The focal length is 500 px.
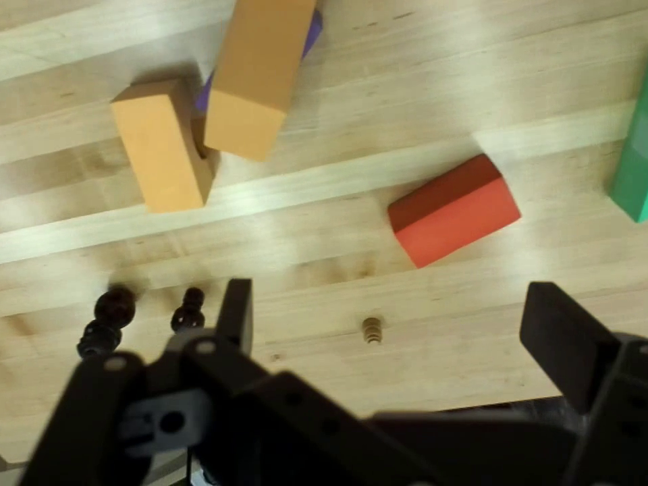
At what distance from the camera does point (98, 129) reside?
328 millimetres

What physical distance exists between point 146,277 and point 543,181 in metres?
0.312

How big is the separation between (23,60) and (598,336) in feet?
1.114

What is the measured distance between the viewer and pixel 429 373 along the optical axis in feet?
1.530

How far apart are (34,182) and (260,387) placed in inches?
13.11

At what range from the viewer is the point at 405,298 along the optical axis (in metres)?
0.414

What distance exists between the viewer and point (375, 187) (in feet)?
1.164

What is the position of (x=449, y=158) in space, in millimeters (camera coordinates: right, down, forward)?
(86, -57, 343)

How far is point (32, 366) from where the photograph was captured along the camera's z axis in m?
0.464

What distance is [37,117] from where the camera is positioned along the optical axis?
32.2 cm

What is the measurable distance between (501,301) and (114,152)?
1.055ft

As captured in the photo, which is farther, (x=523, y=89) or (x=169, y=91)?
(x=523, y=89)

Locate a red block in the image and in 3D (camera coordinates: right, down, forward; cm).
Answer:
[455,212], at (8.4, -1.9, 32.2)

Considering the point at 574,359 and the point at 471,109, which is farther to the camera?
the point at 471,109

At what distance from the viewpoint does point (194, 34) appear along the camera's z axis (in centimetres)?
29.6

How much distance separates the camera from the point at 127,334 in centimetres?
43.8

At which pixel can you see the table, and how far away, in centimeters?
(1, 189), 35.2 centimeters

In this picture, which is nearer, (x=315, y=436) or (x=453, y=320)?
(x=315, y=436)

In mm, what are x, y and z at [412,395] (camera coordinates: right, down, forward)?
(85, 148, 484)
